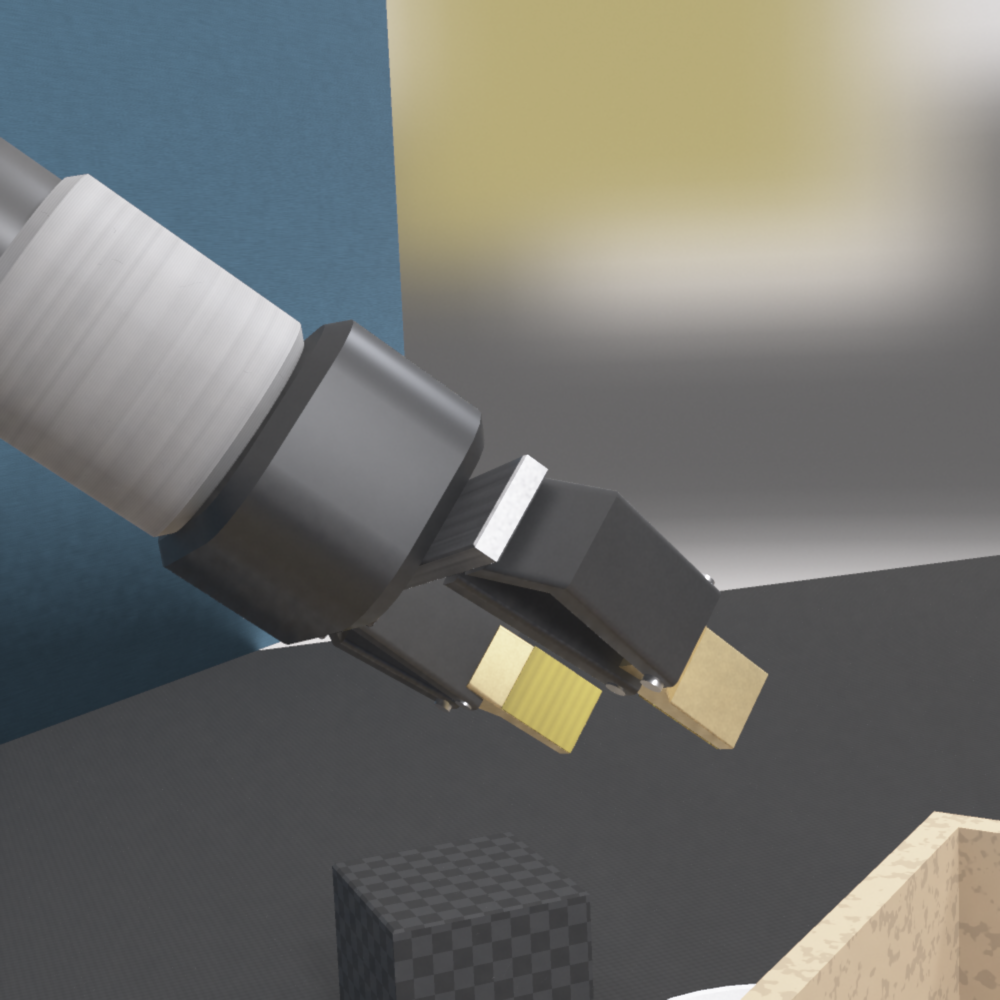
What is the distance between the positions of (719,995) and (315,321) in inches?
179.58

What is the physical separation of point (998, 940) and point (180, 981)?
7.642ft

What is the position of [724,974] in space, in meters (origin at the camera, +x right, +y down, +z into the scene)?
(0.344, 0.726, 2.453)

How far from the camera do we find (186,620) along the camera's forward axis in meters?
4.508

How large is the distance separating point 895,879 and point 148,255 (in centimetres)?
20.1

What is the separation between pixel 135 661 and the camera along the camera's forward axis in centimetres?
432.4

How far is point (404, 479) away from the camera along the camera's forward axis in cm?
32.3

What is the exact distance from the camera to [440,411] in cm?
33.0

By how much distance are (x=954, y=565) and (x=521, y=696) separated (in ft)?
18.031

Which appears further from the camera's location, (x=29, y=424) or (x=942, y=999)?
(x=942, y=999)

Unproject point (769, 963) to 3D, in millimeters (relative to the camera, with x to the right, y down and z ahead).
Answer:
(418, 719, 2485)

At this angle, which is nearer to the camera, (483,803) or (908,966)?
(908,966)

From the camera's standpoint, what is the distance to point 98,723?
4.058 m

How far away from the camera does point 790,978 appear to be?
292 millimetres

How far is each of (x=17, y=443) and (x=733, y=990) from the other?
13.91 inches

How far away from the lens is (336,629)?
33.2 centimetres

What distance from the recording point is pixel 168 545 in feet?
1.155

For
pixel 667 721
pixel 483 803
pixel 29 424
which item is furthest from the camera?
pixel 667 721

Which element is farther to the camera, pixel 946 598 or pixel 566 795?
pixel 946 598

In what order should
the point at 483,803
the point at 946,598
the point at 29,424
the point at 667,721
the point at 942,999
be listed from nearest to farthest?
the point at 29,424 → the point at 942,999 → the point at 483,803 → the point at 667,721 → the point at 946,598

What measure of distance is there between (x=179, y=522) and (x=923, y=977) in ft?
0.614

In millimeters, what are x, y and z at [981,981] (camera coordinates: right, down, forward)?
(110, 110, 368)

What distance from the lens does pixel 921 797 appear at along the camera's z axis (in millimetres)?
3224
